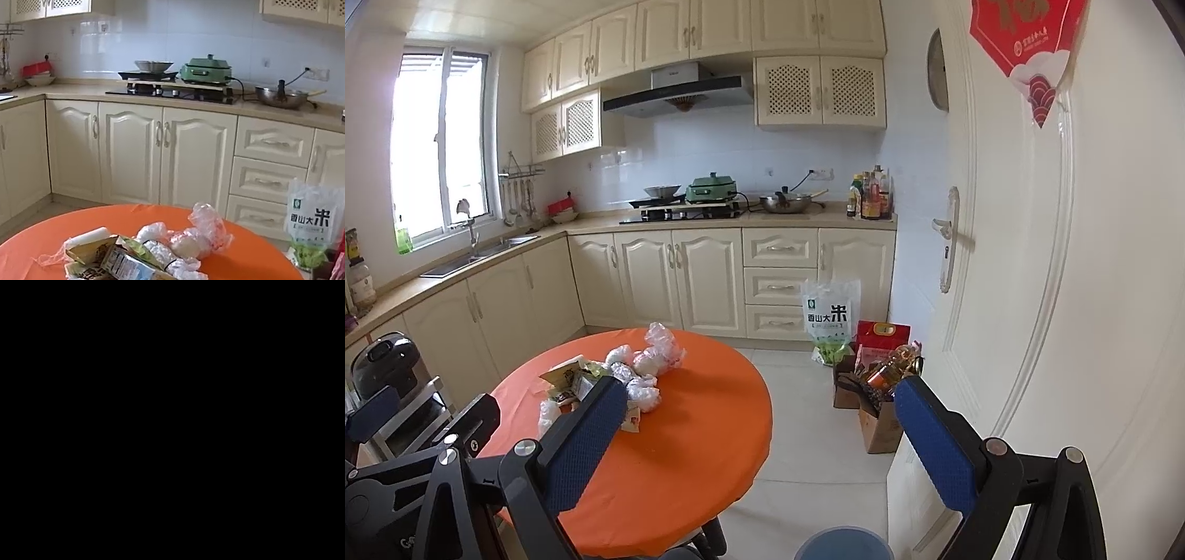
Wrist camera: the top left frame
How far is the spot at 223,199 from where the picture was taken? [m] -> Its depth is about 1.789 meters.
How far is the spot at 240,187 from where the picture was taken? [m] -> Its depth is about 1.738 meters.
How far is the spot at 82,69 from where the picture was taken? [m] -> Its depth is about 2.519 meters.
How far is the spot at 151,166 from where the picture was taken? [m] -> Its depth is about 1.887 meters.
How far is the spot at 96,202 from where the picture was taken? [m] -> Its depth is about 2.070 meters.
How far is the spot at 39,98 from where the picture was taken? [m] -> Its depth is about 1.951 meters.
